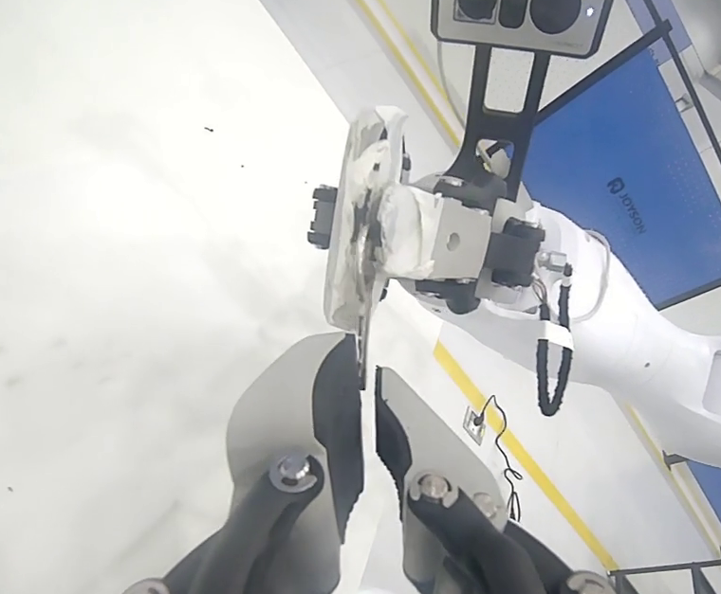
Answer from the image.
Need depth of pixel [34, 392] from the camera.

about 0.7 ft

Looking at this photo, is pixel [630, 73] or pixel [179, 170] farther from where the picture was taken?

pixel [630, 73]

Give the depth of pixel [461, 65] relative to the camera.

about 9.4 ft

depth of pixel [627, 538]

about 7.7 ft

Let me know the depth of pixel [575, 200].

about 9.5 ft

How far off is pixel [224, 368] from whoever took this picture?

about 1.0 ft

